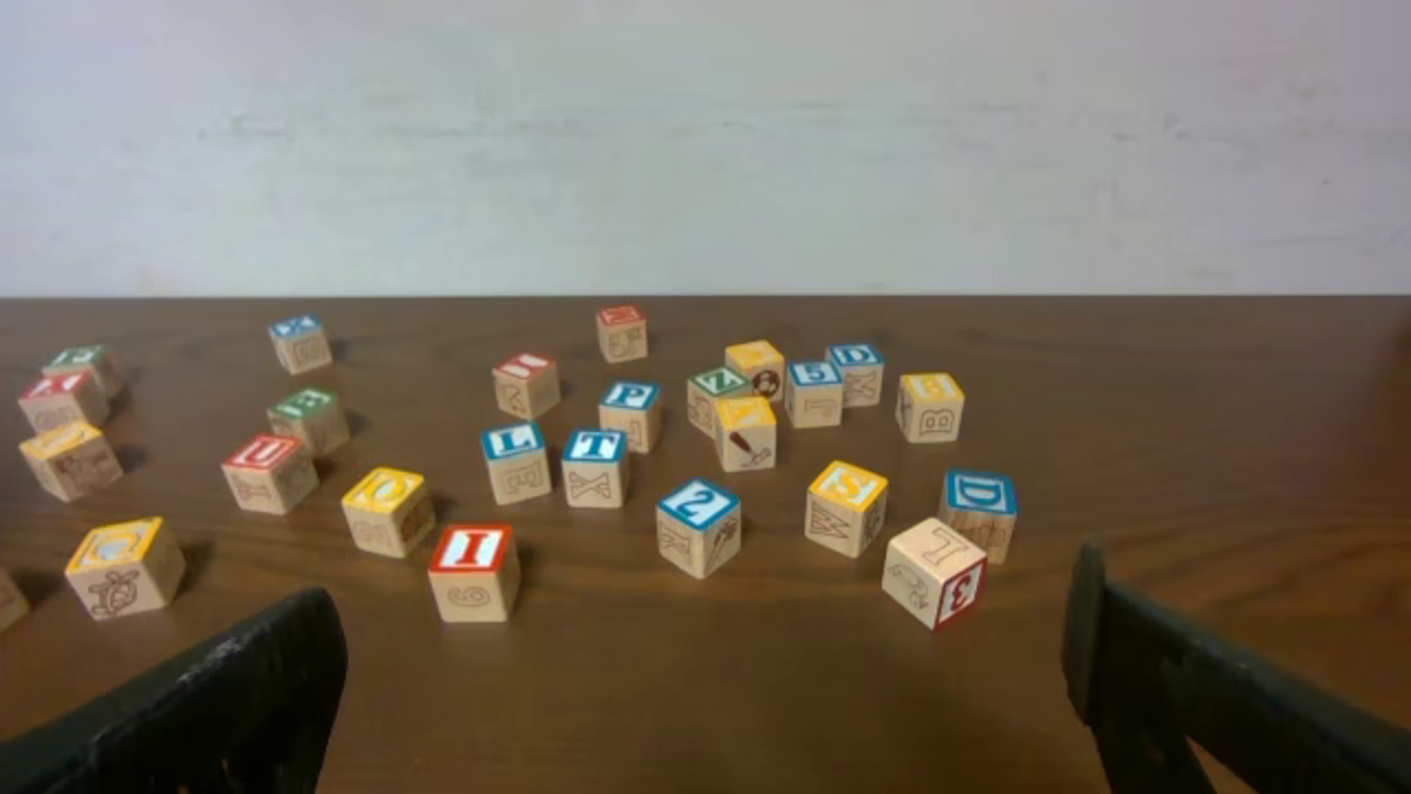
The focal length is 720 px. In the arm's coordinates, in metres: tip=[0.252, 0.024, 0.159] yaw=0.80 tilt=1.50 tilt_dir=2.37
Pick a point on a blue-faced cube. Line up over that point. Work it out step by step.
Blue-faced cube: pixel (977, 499)
Going straight down, the gripper lands: below the picture
Offset right in the picture: about 0.124 m
Offset up in the picture: about 0.207 m
Picture right, in the arm's axes = (cos(yaw), sin(yaw)) = (cos(0.80), sin(0.80)) = (0.697, 0.717)
Picture up, in the arm's axes = (-sin(yaw), cos(yaw)) = (-0.717, 0.697)
Move = offset right * picture right + offset up * picture up = 0.124 * (0.697, 0.717) + 0.207 * (-0.717, 0.697) = (-0.062, 0.233) m
New position = tip + move = (0.252, 0.024) + (-0.062, 0.233) = (0.190, 0.257) m
Length of the move = sqrt((-0.062)^2 + 0.233^2) = 0.241 m
Lined up before the move (within 0.02 m)? 0.241 >= 0.02, so no
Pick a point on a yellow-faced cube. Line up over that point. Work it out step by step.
Yellow-faced cube: pixel (389, 514)
Going straight down, the gripper lands: below the picture
Offset right in the picture: about -0.154 m
Offset up in the picture: about 0.200 m
Picture right, in the arm's axes = (cos(yaw), sin(yaw)) = (cos(0.80), sin(0.80)) = (0.697, 0.717)
Picture up, in the arm's axes = (-sin(yaw), cos(yaw)) = (-0.717, 0.697)
Move = offset right * picture right + offset up * picture up = -0.154 * (0.697, 0.717) + 0.200 * (-0.717, 0.697) = (-0.251, 0.029) m
New position = tip + move = (0.252, 0.024) + (-0.251, 0.029) = (0.001, 0.053) m
Length of the move = sqrt((-0.251)^2 + 0.029^2) = 0.253 m
Lined up before the move (within 0.02 m)? 0.253 >= 0.02, so no
